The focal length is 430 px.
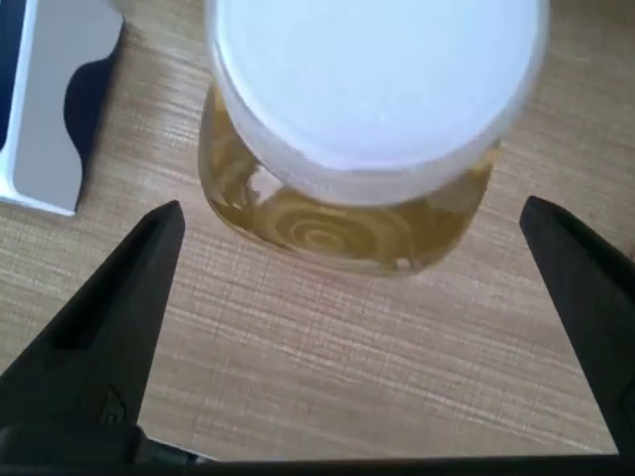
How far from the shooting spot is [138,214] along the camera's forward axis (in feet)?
0.748

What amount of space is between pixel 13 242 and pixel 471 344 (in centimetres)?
25.0

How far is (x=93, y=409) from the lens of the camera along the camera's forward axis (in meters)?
0.071

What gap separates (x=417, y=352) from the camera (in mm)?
227

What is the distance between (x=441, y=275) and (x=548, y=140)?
0.093 meters

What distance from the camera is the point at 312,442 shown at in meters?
0.226

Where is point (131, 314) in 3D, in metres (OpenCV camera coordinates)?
(-0.038, 0.016, 0.088)

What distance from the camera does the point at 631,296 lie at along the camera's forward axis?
8.1cm

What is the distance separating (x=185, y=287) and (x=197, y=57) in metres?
0.124

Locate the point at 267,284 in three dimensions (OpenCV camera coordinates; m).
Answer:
(-0.026, 0.025, 0.228)

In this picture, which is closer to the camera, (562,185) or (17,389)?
(17,389)

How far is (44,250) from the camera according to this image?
0.228 m

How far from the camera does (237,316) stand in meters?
0.227

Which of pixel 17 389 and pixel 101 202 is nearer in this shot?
pixel 17 389

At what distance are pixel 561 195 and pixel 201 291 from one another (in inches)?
7.82

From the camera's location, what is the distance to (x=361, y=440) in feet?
0.741

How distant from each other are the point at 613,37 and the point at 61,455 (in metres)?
0.296

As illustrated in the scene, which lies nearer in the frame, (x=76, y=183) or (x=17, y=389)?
(x=17, y=389)

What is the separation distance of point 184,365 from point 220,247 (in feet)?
0.213

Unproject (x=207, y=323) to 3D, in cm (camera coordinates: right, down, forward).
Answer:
(-5.9, 4.5, 22.7)

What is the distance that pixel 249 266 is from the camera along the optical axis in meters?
0.228
